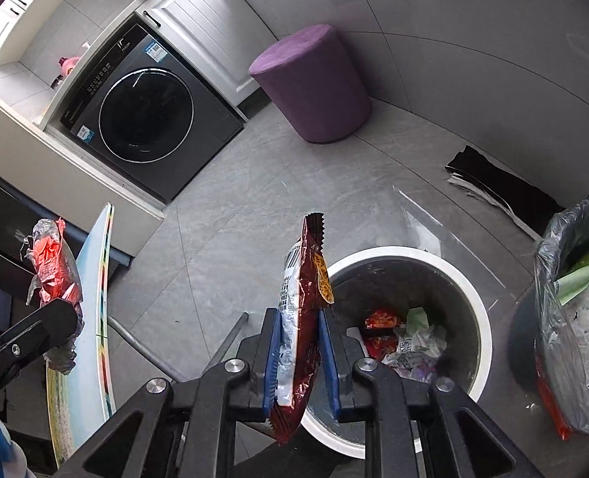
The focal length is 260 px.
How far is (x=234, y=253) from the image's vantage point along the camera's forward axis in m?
0.84

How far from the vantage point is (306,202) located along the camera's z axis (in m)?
0.78

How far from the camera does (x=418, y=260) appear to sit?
0.27 metres

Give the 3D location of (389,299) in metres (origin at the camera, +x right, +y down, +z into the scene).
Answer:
(0.140, 0.089, 0.355)

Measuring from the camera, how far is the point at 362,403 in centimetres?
6.4

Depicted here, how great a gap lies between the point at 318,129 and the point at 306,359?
2.678ft

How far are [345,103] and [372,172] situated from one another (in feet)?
0.81

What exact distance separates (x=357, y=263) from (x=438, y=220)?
13.82 inches

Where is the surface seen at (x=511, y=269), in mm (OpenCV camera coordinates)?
(452, 57, 393)

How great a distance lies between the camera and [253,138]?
3.763 ft

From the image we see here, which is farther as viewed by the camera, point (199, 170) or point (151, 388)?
point (199, 170)

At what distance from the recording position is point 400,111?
741 millimetres

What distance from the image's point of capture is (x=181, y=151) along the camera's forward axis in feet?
3.83

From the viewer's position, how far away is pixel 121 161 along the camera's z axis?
1.04 meters

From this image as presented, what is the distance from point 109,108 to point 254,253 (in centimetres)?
98.1

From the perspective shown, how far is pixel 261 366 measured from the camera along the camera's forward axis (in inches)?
3.09

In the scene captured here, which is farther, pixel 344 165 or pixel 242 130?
pixel 242 130

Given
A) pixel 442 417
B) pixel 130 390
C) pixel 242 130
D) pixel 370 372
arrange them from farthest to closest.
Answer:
pixel 242 130 > pixel 130 390 > pixel 370 372 > pixel 442 417

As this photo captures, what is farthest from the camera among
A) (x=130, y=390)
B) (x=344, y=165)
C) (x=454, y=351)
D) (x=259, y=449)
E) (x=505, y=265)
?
(x=130, y=390)

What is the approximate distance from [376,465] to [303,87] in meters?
0.79

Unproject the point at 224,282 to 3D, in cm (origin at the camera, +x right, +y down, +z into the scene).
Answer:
(-23.1, 14.2, 81.3)

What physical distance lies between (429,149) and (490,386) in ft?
2.01

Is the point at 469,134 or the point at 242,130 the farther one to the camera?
the point at 242,130
